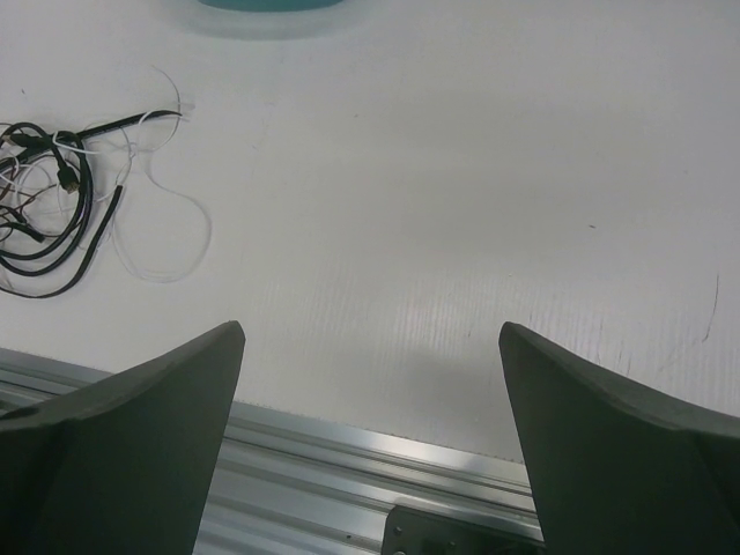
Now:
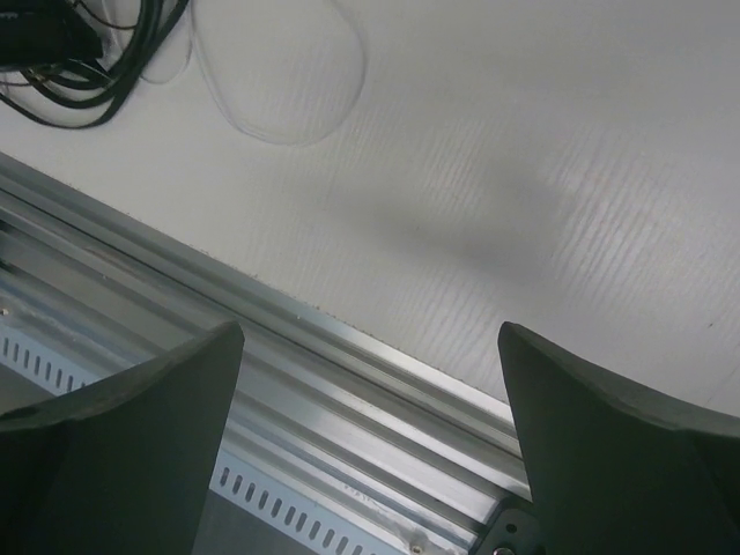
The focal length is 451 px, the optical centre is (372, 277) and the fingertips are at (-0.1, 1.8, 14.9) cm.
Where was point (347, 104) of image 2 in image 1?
[202, 247]
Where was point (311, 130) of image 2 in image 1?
[185, 265]
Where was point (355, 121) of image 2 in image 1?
[210, 258]
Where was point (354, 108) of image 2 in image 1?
[207, 249]
